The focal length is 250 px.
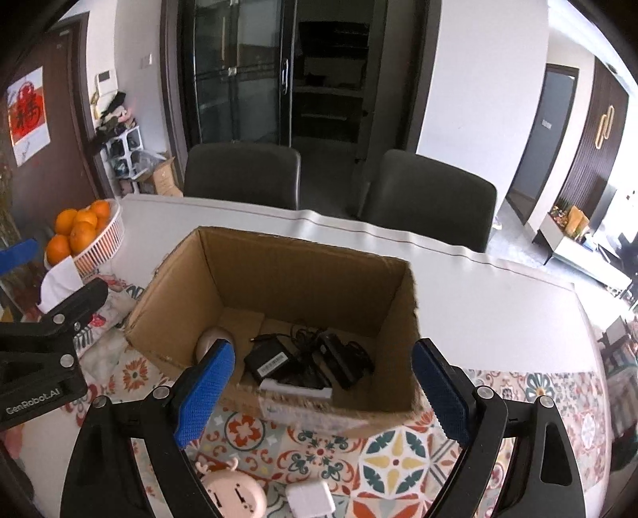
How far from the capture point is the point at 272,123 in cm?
125.8

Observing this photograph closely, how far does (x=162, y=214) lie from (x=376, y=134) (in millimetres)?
1271

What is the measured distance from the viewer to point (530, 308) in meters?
0.389

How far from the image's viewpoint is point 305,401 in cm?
13.7

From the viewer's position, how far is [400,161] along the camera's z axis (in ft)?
1.977

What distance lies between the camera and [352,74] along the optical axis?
2.317 metres

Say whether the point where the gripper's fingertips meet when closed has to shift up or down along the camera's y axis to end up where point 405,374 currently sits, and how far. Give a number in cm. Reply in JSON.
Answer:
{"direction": "down", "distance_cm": 4.1}

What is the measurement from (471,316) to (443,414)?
0.374 meters

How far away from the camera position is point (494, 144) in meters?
0.927

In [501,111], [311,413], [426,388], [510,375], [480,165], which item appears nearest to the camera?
[426,388]

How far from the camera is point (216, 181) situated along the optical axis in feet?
1.952

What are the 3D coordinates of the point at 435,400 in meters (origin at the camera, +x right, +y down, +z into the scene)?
(0.044, 0.050, 0.080)

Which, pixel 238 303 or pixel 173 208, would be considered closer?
pixel 238 303

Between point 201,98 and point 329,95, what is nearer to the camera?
point 201,98

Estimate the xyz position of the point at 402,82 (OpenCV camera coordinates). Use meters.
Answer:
(0.445, -1.069, 1.003)

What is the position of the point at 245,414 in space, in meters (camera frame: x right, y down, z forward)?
(-0.094, 0.172, 0.255)

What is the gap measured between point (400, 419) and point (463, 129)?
1.329 m

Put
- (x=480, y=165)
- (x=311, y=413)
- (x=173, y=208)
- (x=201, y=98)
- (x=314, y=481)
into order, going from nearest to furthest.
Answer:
1. (x=311, y=413)
2. (x=314, y=481)
3. (x=173, y=208)
4. (x=480, y=165)
5. (x=201, y=98)

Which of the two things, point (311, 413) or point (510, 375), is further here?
point (510, 375)

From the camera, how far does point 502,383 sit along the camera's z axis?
0.937ft

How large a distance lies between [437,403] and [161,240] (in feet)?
1.880

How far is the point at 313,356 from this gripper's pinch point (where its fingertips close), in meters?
0.181

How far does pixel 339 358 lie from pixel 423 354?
19.0cm

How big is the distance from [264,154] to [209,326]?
43.9cm

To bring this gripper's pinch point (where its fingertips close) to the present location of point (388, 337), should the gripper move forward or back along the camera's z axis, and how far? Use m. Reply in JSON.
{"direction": "forward", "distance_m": 0.129}

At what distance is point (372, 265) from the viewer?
237 mm

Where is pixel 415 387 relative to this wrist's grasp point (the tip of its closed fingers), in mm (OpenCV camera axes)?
(62, 40, 17)
